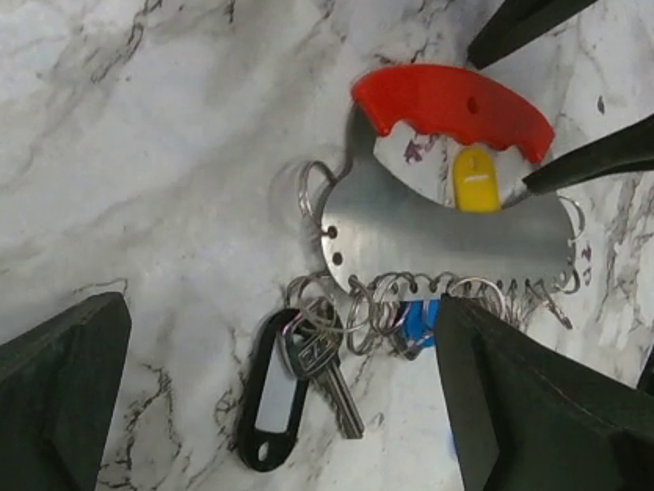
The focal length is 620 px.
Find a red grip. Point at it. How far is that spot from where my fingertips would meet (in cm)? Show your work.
Where the fingertips would meet: pixel (280, 311), depth ~ 14.9 cm
Red grip: pixel (450, 101), depth ~ 23.4 cm
Ahead = object depth - fingertip depth = 23.4 - 14.9 = 8.5 cm
Right of the fingertips ~ 6.1 cm
Down from the fingertips ~ -6.9 cm
Distance = sqrt(ahead**2 + right**2 + down**2) = sqrt(8.5**2 + 6.1**2 + (-6.9)**2) = 12.5 cm
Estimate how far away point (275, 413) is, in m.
0.186
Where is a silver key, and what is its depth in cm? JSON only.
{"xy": [314, 360], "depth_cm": 19.3}
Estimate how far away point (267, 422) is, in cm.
18.4
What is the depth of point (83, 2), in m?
0.152
